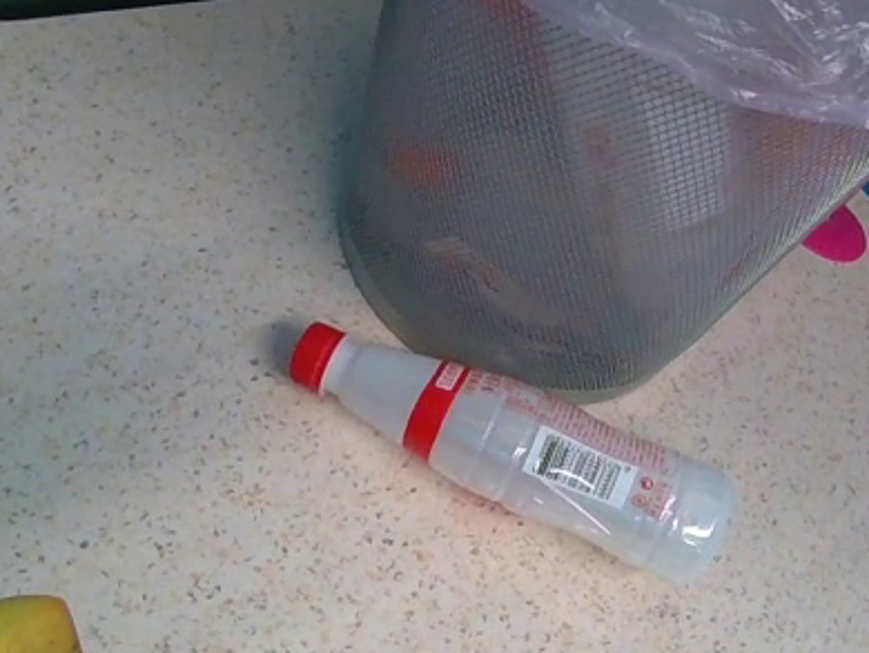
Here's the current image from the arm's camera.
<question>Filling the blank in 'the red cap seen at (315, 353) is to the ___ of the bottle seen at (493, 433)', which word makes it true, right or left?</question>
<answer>left</answer>
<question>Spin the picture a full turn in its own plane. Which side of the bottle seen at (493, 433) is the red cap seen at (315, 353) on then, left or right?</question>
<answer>left</answer>
